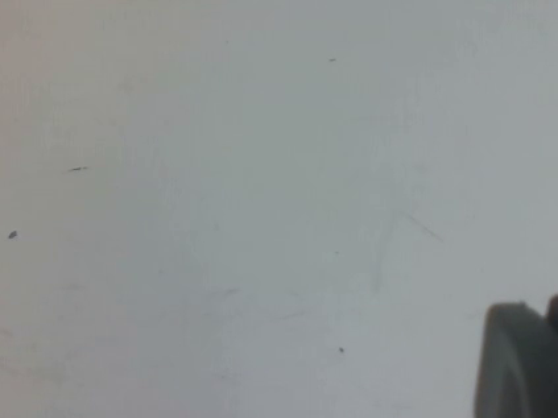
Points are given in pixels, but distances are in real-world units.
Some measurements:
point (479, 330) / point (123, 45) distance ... 10.6in.
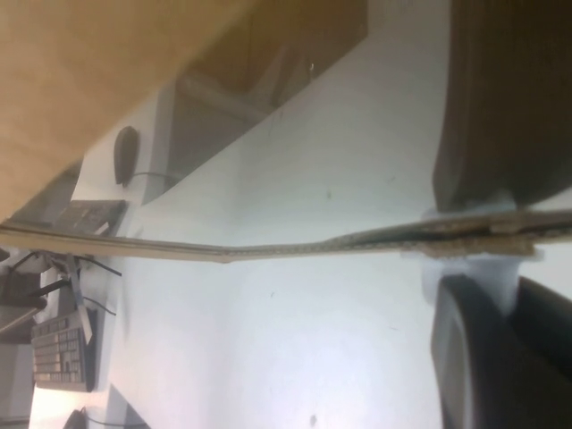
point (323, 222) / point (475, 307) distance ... 14.0in.
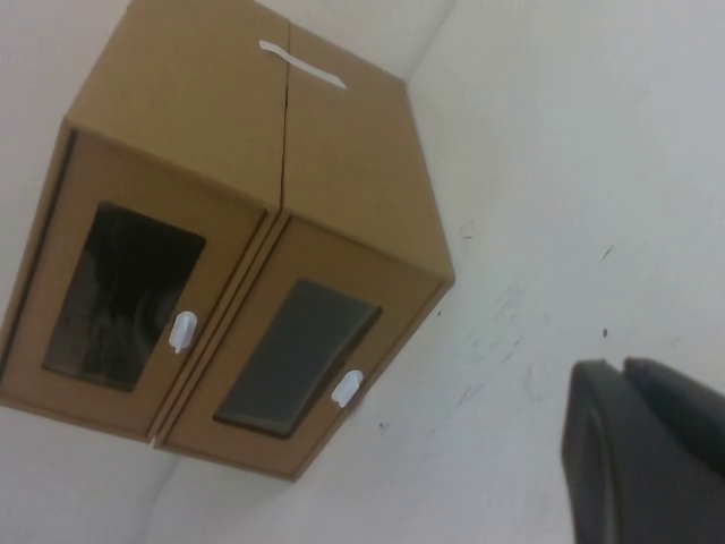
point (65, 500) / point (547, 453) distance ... 43.8in.
